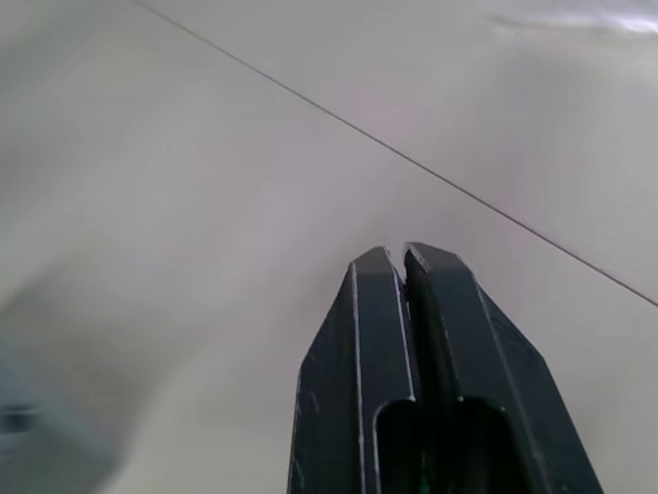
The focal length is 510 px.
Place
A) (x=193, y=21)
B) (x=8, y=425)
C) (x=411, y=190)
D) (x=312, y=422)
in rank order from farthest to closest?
(x=193, y=21)
(x=411, y=190)
(x=8, y=425)
(x=312, y=422)

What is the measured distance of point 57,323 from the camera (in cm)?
18.5

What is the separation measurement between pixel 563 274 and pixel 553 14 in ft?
0.537

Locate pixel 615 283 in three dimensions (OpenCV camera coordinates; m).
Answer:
(0.103, 0.013, 0.178)

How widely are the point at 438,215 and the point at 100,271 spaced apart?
133 mm

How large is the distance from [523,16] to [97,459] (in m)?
0.282

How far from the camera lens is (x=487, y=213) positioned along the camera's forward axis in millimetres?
201

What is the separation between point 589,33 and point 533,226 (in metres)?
0.132

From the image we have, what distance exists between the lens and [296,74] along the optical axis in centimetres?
25.8

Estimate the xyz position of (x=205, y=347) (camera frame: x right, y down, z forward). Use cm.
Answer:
(-4.2, 3.4, 17.6)

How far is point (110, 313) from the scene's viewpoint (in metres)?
0.187

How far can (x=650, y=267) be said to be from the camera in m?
0.180

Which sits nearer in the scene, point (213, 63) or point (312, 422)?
point (312, 422)

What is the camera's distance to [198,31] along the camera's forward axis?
288mm

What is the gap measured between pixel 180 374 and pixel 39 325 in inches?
2.28

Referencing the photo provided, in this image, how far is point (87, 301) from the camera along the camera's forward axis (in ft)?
0.625

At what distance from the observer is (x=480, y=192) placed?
206 mm

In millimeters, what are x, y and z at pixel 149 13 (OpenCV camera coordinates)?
(-106, -138, 303)

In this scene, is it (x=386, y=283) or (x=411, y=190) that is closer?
(x=386, y=283)

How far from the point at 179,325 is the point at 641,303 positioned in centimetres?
16.3

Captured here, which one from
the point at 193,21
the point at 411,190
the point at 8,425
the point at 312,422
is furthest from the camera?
the point at 193,21

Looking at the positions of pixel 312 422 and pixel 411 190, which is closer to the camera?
pixel 312 422

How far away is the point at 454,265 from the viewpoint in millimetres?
79
